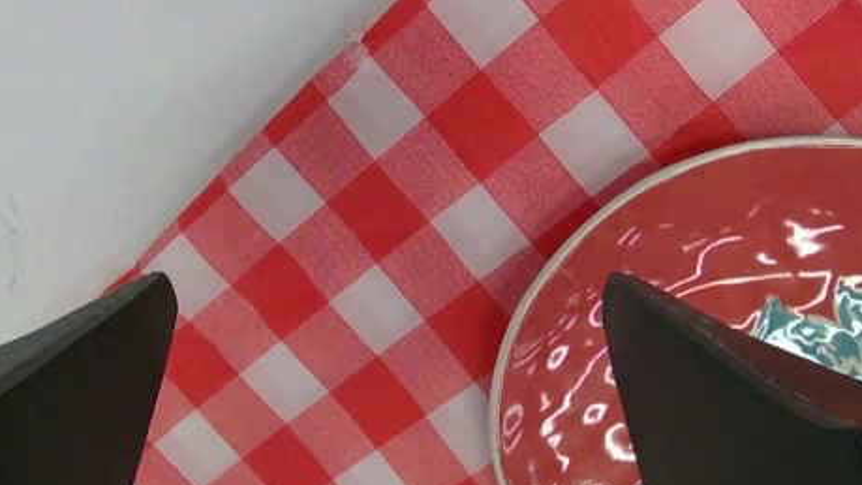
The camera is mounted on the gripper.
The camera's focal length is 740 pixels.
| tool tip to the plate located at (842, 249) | 0.20 meters |
